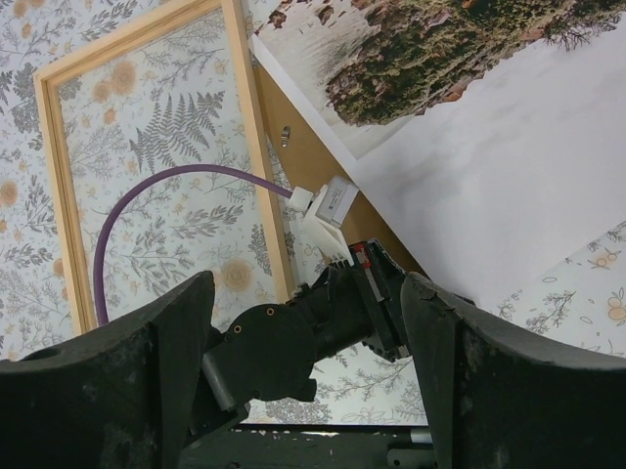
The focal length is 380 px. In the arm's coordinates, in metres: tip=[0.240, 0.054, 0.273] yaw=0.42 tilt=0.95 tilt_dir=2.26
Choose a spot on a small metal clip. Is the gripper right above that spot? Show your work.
Small metal clip: at (284, 136)
Where the gripper would land: (381, 260)
Gap right in the image ≈ -0.125 m
Gap up in the image ≈ 0.136 m
Image right, in the arm's axes = (cos(yaw), sin(yaw)) = (cos(0.42), sin(0.42)) = (0.913, 0.408)
Image up, in the arm's axes = (-sin(yaw), cos(yaw)) = (-0.408, 0.913)
Move = gap right · image right + gap up · image up = -0.125 · (0.913, 0.408) + 0.136 · (-0.408, 0.913) = (-0.170, 0.073) m
New position = tip + move = (0.240, 0.054) + (-0.170, 0.073) = (0.070, 0.127) m
Length of the move = √((-0.170)² + 0.073²) = 0.185 m
Lined up (within 0.02 m)? 0.185 ≥ 0.02, so no
